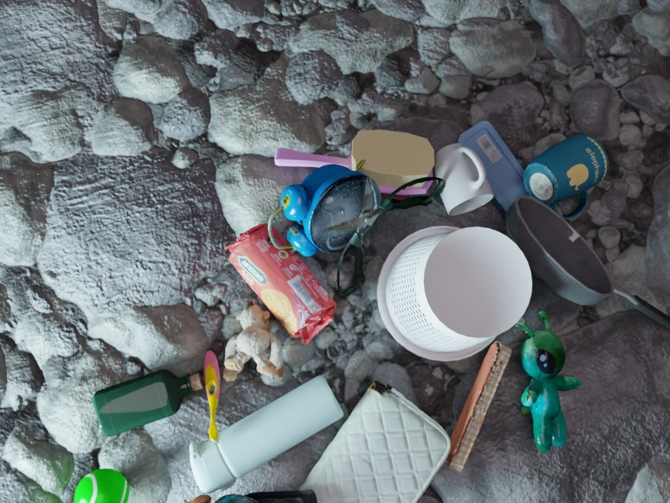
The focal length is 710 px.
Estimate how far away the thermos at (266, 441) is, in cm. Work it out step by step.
Opposite edges: (193, 475), (336, 398)
Real span across the view ≈ 21.6 cm
Span in pixels = √((336 - 193)² + (475 - 398)²) = 162 px
Distance from the camera = focal length × real span / span in pixels = 710 × 21.6 / 162 = 94.7 cm
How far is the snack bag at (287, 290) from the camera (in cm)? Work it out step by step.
Opposite edges: (242, 233), (322, 329)
Real span across the view ≈ 17.2 cm
Span in pixels = √((322 - 242)² + (329 - 233)²) = 125 px
Distance from the camera = focal length × real span / span in pixels = 710 × 17.2 / 125 = 97.7 cm
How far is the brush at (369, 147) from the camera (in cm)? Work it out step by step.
Opposite edges: (276, 149), (432, 170)
Real span across the view ≈ 22.5 cm
Span in pixels = √((432 - 276)² + (170 - 149)²) = 157 px
Distance from the camera = focal length × real span / span in pixels = 710 × 22.5 / 157 = 101.8 cm
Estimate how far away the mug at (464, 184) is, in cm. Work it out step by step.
Opposite edges: (449, 144), (472, 210)
Real span across the view ≈ 10.0 cm
Span in pixels = √((472 - 449)² + (210 - 144)²) = 70 px
Distance from the camera = focal length × real span / span in pixels = 710 × 10.0 / 70 = 101.4 cm
